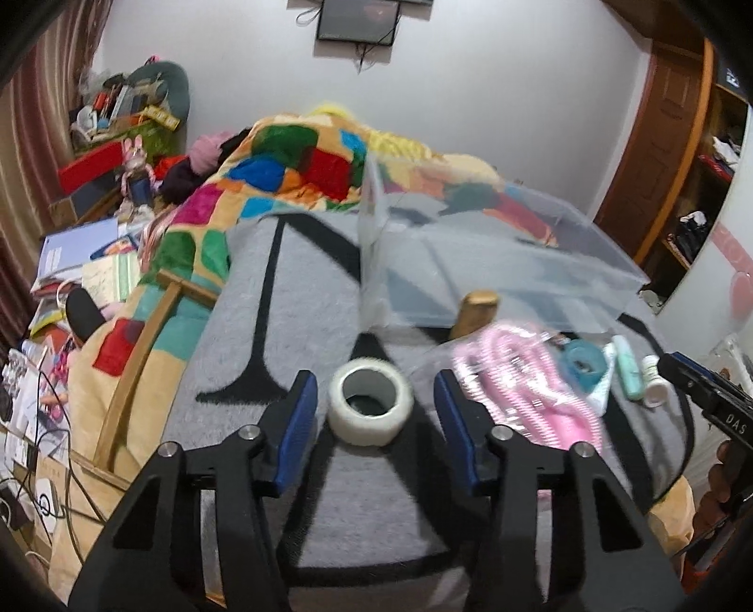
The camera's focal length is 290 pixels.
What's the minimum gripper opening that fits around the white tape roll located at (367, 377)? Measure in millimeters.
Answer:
36
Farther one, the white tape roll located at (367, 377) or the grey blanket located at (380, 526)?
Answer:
white tape roll
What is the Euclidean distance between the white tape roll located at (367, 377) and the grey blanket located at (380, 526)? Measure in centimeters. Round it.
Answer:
7
